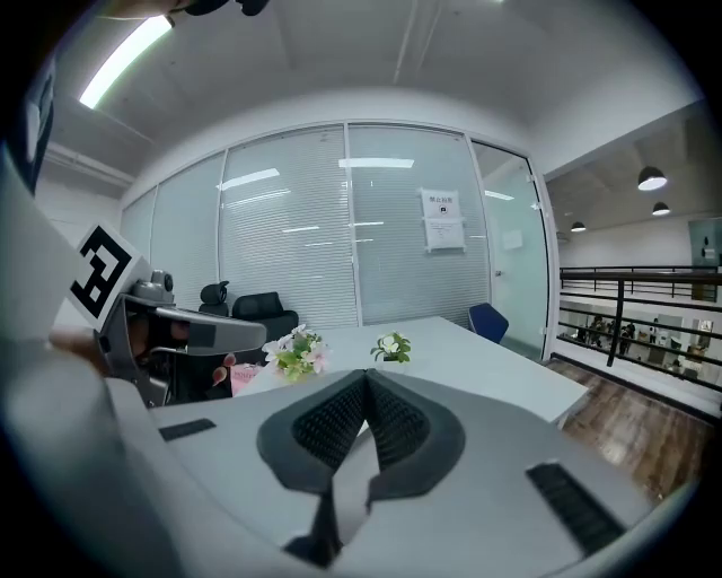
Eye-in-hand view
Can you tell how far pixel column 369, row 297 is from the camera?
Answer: 118.7 centimeters.
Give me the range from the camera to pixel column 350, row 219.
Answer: 115.0 centimeters.
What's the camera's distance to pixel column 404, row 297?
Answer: 120.1 centimeters.
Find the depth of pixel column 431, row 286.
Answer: 120.8 centimeters.
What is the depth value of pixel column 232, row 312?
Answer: 97.6 centimeters.
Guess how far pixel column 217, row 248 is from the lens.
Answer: 110.2 centimeters.
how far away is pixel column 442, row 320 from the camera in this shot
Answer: 108.1 centimeters.
